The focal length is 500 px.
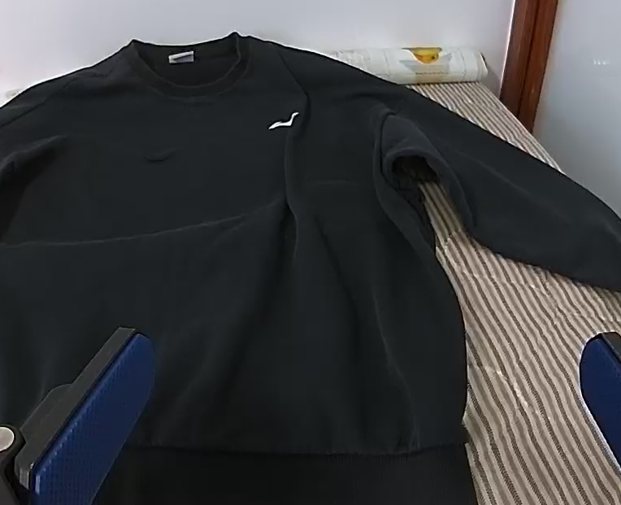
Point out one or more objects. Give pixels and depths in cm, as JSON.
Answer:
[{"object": "grey-and-white striped cloth", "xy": [562, 328], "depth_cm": 38.7}, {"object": "small white logo", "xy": [287, 122], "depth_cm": 64.2}]

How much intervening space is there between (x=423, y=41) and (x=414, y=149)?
14.16 inches

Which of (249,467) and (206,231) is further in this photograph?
(206,231)

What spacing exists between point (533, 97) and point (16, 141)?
0.819 metres

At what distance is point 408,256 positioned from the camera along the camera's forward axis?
1.376 ft

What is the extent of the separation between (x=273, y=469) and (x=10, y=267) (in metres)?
0.325

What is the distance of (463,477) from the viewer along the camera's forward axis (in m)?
0.295

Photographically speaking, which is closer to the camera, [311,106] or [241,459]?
[241,459]

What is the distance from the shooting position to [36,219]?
49.9cm

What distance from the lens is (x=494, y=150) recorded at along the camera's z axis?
0.572 meters

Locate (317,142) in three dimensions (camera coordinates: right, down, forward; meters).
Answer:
(0.008, -0.135, 0.613)

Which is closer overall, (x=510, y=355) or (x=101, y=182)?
(x=510, y=355)

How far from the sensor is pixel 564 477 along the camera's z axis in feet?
0.969

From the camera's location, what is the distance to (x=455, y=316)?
36.0cm

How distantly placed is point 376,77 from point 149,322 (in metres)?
0.491

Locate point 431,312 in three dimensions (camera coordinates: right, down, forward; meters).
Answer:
(0.090, 0.047, 0.373)

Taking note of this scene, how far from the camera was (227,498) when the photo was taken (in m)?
0.296

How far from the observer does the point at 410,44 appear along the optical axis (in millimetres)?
743
